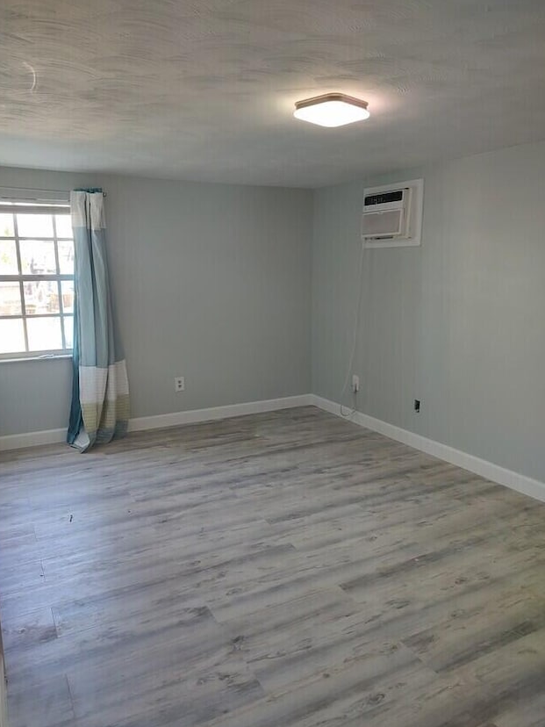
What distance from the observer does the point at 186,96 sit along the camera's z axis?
2255 mm

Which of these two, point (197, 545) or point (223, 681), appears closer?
point (223, 681)

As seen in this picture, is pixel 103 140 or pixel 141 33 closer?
pixel 141 33

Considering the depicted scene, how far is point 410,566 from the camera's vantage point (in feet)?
8.79

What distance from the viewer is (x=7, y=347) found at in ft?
14.1

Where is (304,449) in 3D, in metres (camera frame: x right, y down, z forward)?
(0.26, 0.70, 4.33)

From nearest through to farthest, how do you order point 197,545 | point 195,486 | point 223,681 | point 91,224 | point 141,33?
point 141,33 < point 223,681 < point 197,545 < point 195,486 < point 91,224

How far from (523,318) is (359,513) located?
1.61 meters

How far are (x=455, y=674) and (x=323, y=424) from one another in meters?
3.06

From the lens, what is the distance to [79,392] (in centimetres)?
440

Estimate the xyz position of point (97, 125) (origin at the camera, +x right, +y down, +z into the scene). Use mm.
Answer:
(-905, -1235, 2760)

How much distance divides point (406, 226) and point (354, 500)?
85.3 inches

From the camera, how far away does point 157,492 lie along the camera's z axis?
3534 mm

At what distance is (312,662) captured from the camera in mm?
2043

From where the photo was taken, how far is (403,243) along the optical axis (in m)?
4.27

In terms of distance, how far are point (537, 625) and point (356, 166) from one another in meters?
3.17

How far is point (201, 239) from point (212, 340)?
0.93 m

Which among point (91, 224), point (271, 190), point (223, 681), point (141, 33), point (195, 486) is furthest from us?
point (271, 190)

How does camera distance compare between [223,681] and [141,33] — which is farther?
[223,681]

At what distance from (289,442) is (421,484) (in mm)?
1243

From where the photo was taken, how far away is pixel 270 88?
215cm

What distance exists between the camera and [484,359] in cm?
368

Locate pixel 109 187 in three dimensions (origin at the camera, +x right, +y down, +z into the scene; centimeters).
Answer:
(-135, -145, 439)
